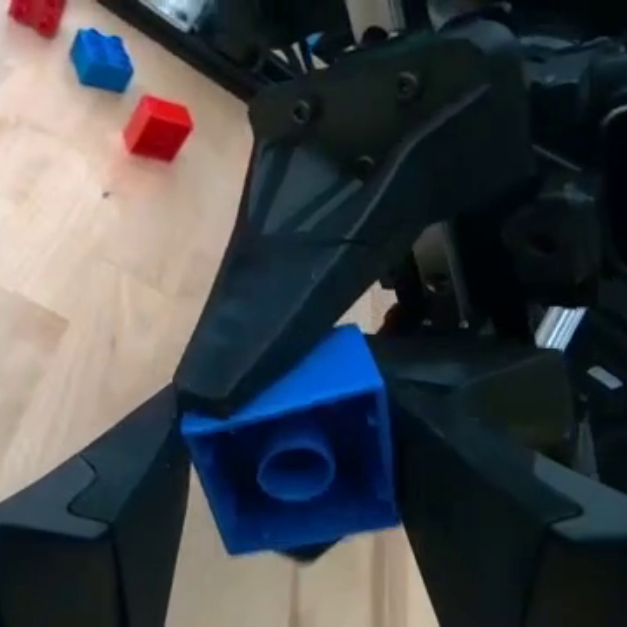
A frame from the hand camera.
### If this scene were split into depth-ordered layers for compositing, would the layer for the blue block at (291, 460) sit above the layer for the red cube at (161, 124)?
yes

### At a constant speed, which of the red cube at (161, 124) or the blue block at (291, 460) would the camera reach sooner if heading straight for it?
the blue block

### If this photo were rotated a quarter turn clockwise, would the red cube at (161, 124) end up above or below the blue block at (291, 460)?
above

